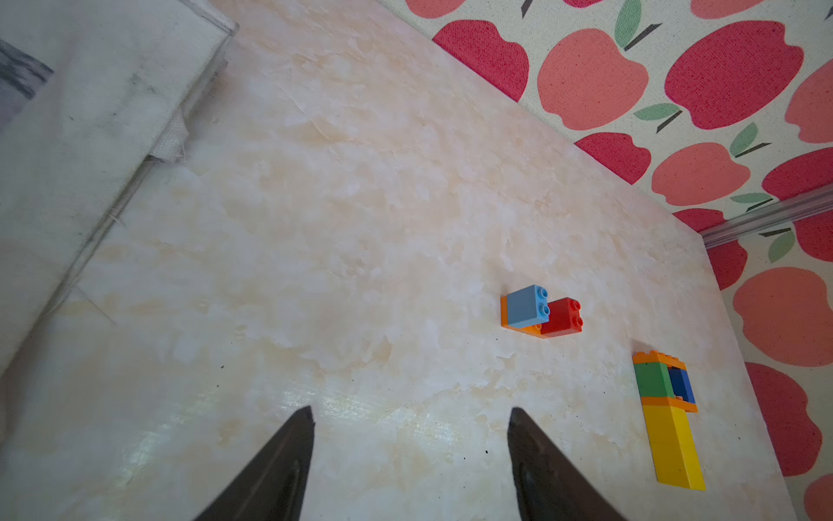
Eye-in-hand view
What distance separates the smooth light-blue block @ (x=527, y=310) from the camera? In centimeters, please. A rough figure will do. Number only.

28

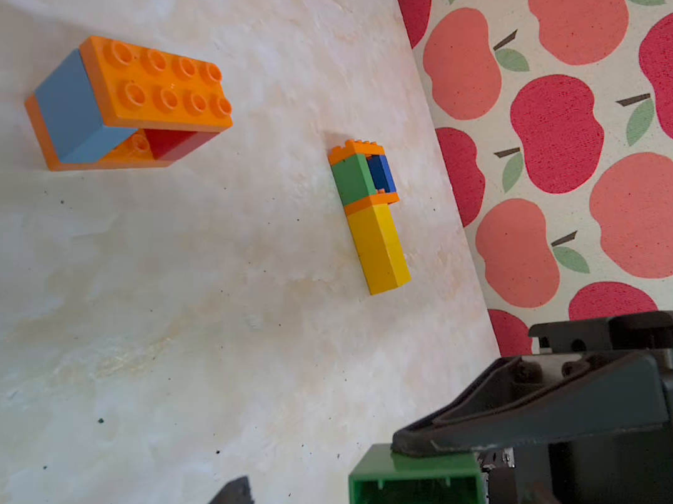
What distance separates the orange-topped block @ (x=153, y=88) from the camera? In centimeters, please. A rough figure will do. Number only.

19

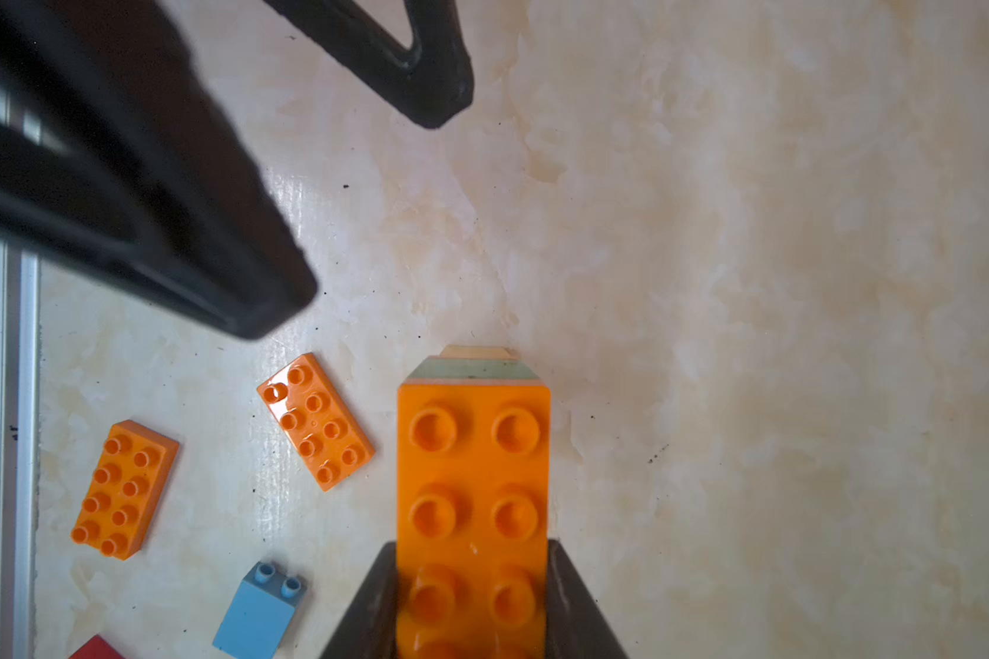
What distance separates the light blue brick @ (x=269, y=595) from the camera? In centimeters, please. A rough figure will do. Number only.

21

